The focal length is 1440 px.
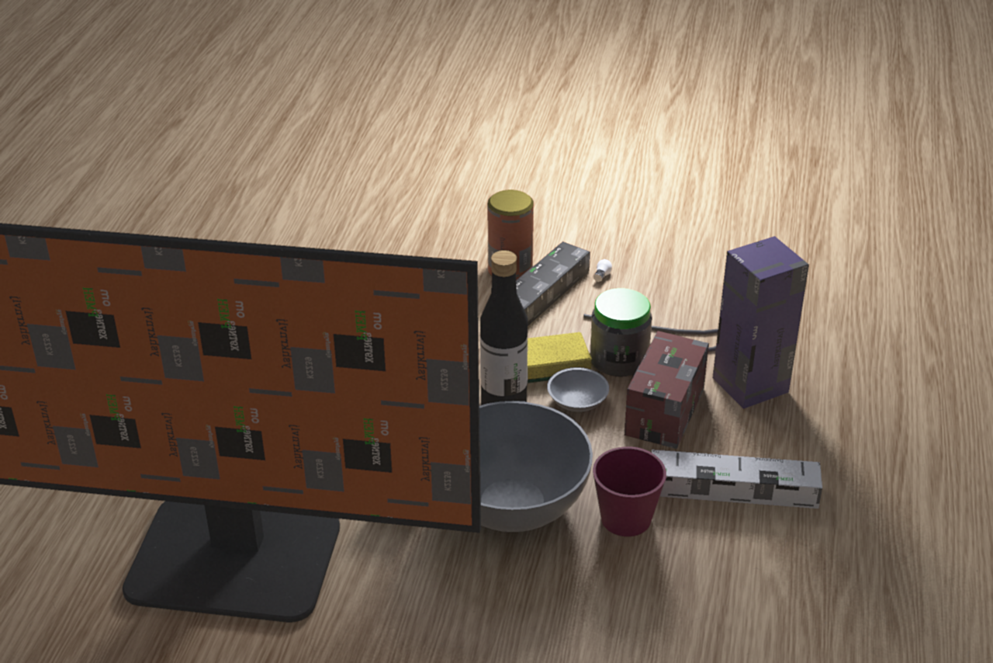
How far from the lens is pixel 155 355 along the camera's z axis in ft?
4.82

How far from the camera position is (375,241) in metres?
2.17

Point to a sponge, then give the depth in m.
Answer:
(555, 355), 1.896 m

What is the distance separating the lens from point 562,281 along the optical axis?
6.685ft

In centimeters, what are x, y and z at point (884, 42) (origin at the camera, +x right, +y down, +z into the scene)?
(72.6, -54.2, 269.0)

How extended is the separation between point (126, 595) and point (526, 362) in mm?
558

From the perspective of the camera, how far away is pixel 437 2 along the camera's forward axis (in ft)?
9.29

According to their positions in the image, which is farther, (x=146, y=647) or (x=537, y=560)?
(x=537, y=560)

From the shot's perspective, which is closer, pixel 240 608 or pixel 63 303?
pixel 63 303

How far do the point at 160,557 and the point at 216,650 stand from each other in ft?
0.50

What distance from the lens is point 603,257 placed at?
213.0cm

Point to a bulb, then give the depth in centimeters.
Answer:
(602,270), 207.2 centimeters

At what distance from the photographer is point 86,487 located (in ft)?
5.26

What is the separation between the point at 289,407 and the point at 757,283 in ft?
1.98

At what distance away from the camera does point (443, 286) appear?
53.67 inches

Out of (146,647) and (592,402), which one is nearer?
(146,647)

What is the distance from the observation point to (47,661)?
5.023ft

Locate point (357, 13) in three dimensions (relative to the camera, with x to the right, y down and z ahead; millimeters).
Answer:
(-271, -618, 2794)

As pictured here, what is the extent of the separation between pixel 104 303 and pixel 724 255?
101.2 centimetres
